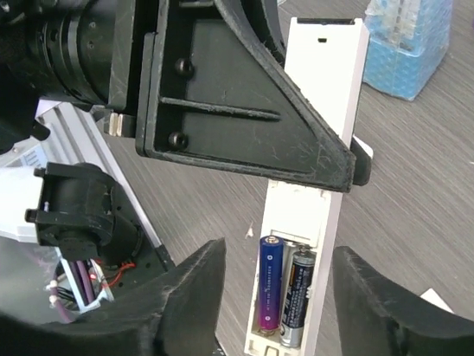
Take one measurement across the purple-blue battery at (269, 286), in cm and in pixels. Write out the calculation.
True span ≈ 4.3 cm
Opposite edges: (268, 331), (272, 236)
Span in pixels = √((272 - 268)² + (331 - 236)²) = 95 px
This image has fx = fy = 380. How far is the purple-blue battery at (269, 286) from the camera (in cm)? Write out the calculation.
Depth = focal length · true span / span in pixels = 380 · 4.3 / 95 = 17.2 cm
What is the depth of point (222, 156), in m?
0.158
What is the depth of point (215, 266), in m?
0.132
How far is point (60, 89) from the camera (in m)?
0.199
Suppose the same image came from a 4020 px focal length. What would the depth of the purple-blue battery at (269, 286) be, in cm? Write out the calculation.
Depth = focal length · true span / span in pixels = 4020 · 4.3 / 95 = 182.0 cm
